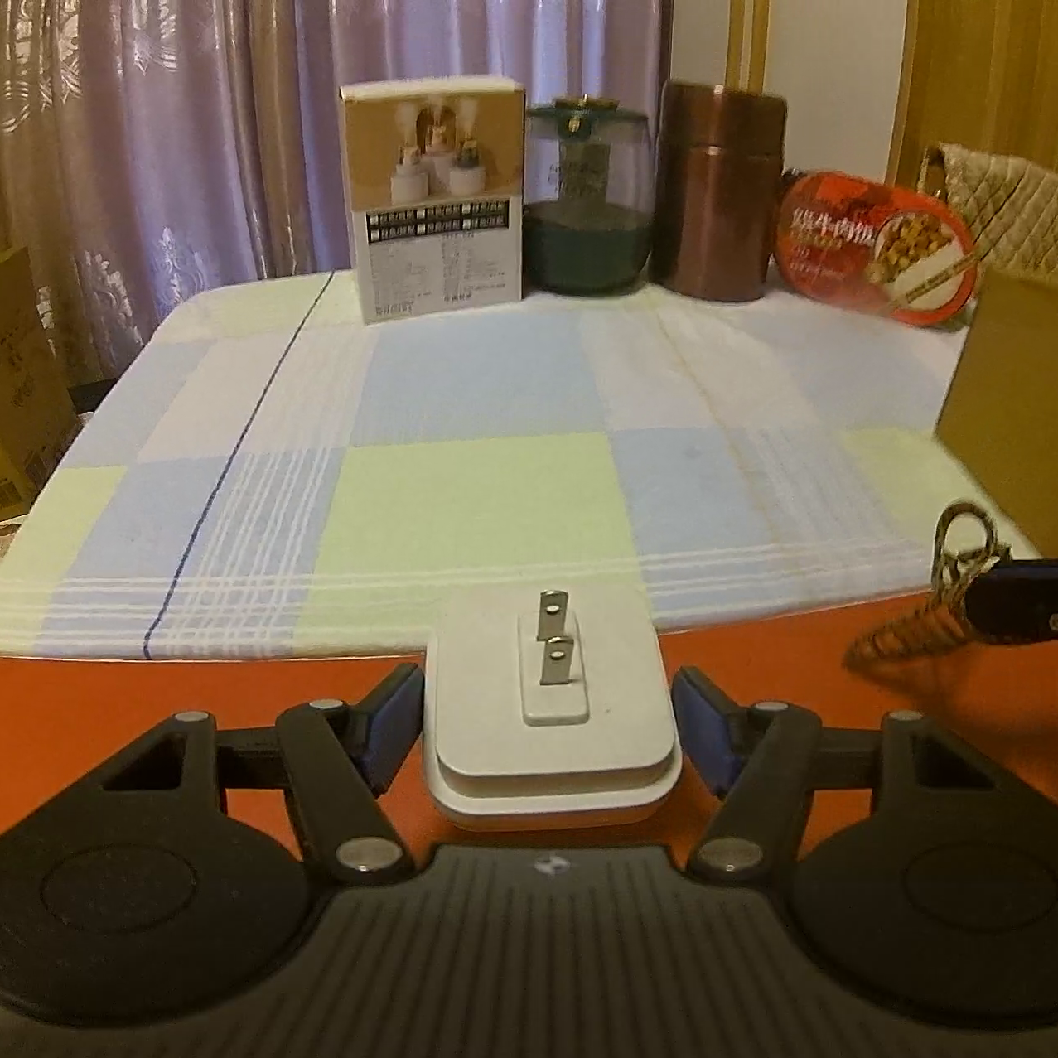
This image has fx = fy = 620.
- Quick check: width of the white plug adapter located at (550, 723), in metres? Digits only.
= 0.055
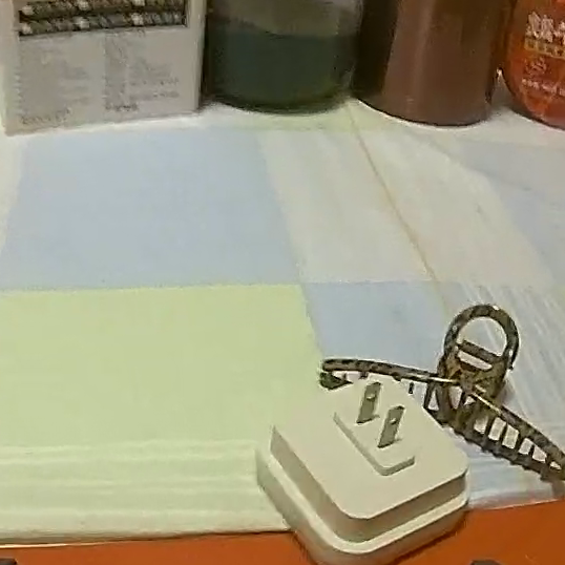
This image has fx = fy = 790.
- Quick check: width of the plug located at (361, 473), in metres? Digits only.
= 0.063
